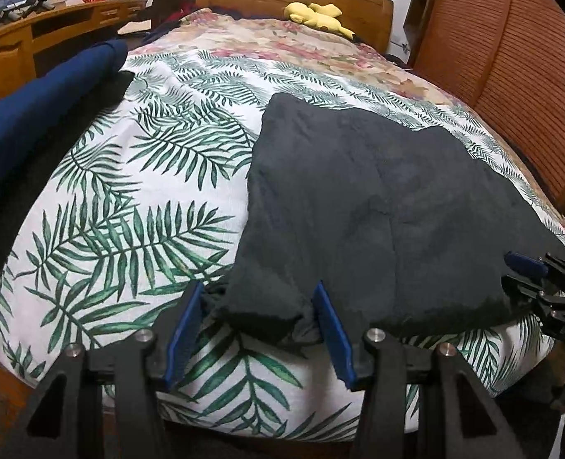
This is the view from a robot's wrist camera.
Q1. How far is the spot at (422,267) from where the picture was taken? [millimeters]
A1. Depth: 141 mm.

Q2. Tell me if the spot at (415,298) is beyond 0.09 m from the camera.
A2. Yes.

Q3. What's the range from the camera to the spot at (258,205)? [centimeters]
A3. About 14.4 cm.

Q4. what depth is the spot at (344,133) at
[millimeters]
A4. 239 mm.

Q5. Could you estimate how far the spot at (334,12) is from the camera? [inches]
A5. The depth is 50.3 in.

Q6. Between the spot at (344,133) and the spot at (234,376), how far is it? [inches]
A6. 9.0 in or so.

